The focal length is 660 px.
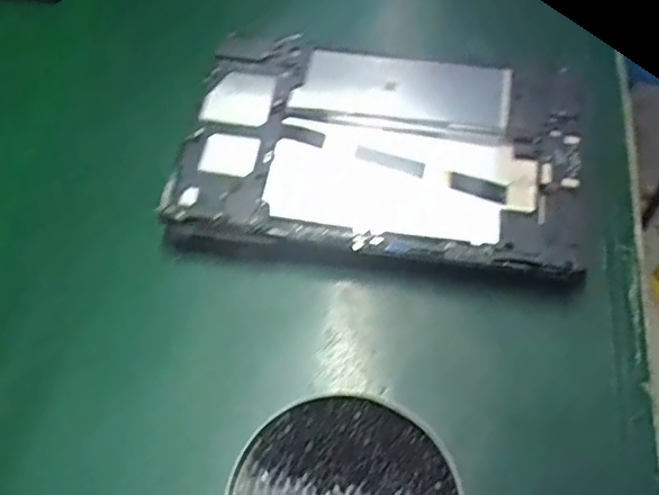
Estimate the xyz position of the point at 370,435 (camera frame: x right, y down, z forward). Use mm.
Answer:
(21, 96, 338)

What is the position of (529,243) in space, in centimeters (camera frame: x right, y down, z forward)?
(11.1, -0.2, 36.8)

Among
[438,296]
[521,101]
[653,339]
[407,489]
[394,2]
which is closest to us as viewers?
[407,489]

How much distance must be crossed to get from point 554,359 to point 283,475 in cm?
15.6

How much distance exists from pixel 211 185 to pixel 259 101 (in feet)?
0.219

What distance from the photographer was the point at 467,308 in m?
0.367

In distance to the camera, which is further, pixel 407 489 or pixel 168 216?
pixel 168 216

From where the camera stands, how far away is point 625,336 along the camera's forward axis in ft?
1.184

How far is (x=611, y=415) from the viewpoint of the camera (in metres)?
0.344

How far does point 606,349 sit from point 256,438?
0.632 ft

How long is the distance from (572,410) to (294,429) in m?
0.148

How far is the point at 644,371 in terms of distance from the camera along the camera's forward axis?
0.350 m

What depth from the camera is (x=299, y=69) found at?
1.425ft

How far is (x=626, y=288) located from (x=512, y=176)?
0.295 feet

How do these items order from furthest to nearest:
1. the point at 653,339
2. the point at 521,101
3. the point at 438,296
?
1. the point at 653,339
2. the point at 521,101
3. the point at 438,296

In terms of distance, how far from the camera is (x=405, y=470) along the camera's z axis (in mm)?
334

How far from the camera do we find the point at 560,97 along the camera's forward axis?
40.6 centimetres

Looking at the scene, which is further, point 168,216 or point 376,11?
point 376,11

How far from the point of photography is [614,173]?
39.6cm

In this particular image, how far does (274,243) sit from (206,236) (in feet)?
0.134

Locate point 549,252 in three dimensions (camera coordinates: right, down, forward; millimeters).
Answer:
(122, 3, 368)

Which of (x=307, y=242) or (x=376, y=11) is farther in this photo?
(x=376, y=11)

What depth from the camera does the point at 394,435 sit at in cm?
33.8
